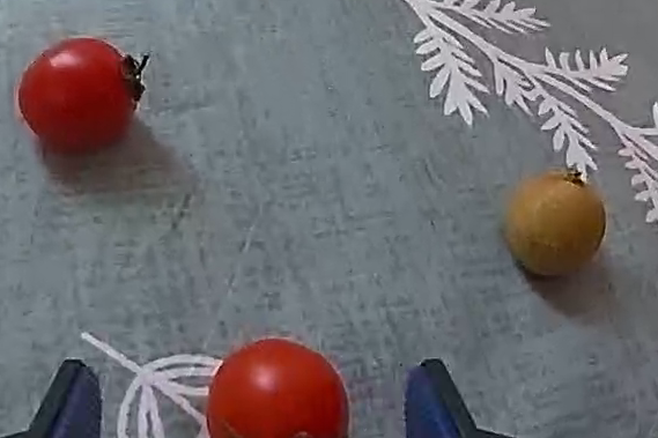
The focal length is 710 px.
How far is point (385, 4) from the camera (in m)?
0.240
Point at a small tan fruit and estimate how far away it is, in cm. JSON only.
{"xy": [553, 210], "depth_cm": 16.8}
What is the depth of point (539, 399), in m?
0.155
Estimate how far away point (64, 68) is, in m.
0.167
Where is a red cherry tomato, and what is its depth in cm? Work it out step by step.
Position in the image: (78, 96)
Opposite edges: (23, 72), (131, 117)
Size in pixels = sqrt((131 - 23)^2 + (117 - 72)^2) = 117 px
Real size: about 2.9 cm
Distance from the camera = focal length * real size / size in pixels = 710 * 2.9 / 117 = 17.6 cm
